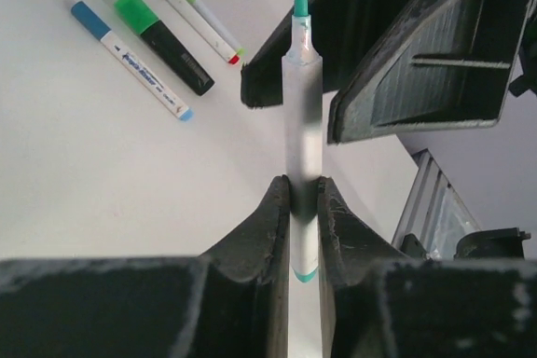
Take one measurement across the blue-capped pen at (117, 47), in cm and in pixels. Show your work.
Real size ≈ 12.3 cm
Opposite edges: (74, 4), (188, 118)
Apparent size = √((188 − 74)² + (118 − 4)²) = 161 px
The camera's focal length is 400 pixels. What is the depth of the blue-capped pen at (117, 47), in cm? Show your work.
Distance from the camera = focal length × real size / apparent size = 400 × 12.3 / 161 = 30.6 cm
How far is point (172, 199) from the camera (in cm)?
30.6
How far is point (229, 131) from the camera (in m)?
0.381
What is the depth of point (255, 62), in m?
0.137
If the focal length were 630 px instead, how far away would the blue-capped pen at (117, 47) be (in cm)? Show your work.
Distance from the camera = focal length × real size / apparent size = 630 × 12.3 / 161 = 48.1 cm
